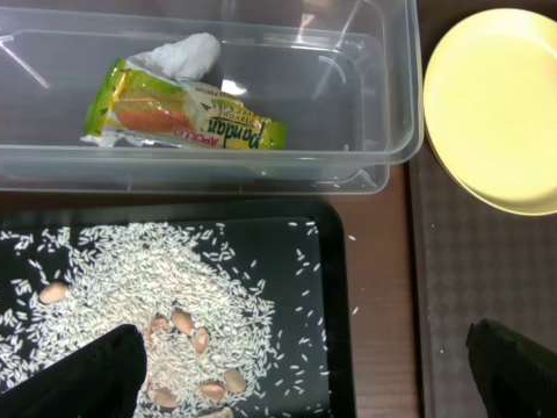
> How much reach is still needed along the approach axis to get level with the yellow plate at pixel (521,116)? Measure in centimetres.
about 27.6cm
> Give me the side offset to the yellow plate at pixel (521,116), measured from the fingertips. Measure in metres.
right 0.200m
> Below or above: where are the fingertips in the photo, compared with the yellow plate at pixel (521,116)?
below
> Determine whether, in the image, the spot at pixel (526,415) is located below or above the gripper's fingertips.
below
